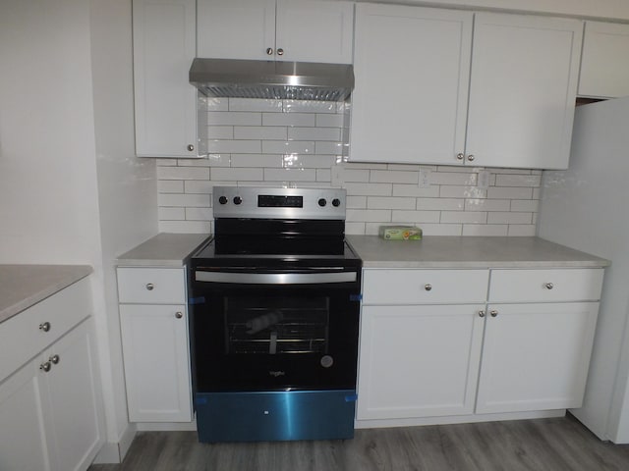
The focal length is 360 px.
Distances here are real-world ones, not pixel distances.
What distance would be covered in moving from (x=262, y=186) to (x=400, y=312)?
1.02 meters

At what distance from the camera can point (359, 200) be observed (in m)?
2.17

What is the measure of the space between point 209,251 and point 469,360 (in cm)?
137

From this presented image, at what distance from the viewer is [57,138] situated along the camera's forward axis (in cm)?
137

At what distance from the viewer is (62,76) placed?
52.6 inches

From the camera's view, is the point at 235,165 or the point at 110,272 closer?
the point at 110,272

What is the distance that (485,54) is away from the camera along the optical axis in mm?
1812

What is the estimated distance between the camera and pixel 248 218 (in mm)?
2043

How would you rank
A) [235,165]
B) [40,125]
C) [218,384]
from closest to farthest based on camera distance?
[40,125], [218,384], [235,165]

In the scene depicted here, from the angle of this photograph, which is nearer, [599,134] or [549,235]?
[599,134]

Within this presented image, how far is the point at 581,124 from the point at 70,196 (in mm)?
2479

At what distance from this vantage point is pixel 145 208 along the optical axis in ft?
6.32

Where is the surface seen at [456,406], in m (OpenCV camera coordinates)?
(0.72, 0.87, 1.83)

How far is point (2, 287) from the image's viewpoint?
3.91ft

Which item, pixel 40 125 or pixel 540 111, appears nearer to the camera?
pixel 40 125

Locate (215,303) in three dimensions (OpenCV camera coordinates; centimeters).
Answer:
(-44, 30, 160)

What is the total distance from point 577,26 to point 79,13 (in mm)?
2265

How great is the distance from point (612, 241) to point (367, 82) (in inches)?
55.6

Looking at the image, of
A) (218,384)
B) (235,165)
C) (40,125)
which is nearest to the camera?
(40,125)

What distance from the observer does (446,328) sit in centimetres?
174

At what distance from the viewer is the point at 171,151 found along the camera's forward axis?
180cm

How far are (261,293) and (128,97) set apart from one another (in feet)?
3.67

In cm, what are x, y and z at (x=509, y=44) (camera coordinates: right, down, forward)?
(98, -96, 182)
